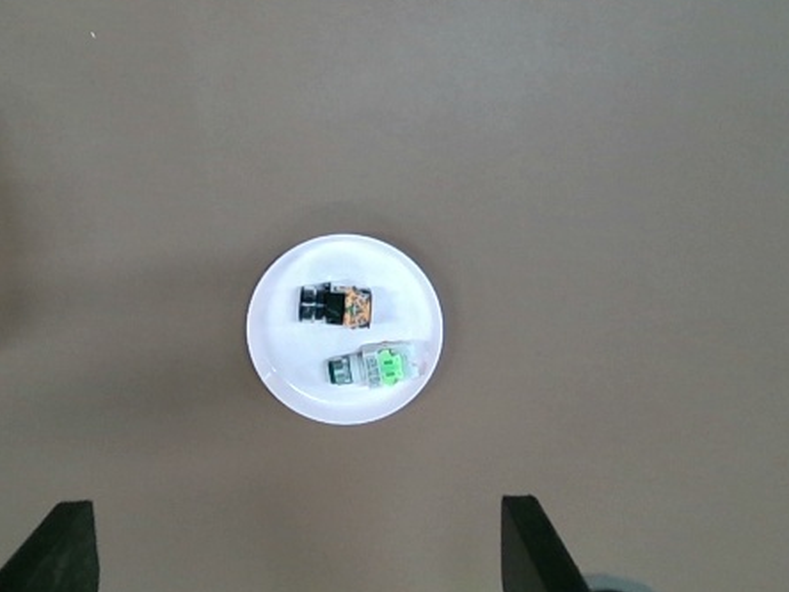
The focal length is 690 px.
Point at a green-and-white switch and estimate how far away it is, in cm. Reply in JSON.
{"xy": [375, 365], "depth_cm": 64.6}
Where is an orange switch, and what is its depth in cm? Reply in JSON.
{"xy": [340, 304], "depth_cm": 64.4}
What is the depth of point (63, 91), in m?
0.634
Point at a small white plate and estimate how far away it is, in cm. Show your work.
Location: (285, 352)
Edge pixels: (246, 329), (443, 329)
Size in pixels = 443 − 246 = 197 px
Real size ≈ 18.7 cm
Depth = focal length × real size ÷ size in pixels = 690 × 18.7 ÷ 197 = 65.5 cm
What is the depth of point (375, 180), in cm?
64.1
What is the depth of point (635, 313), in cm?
65.5
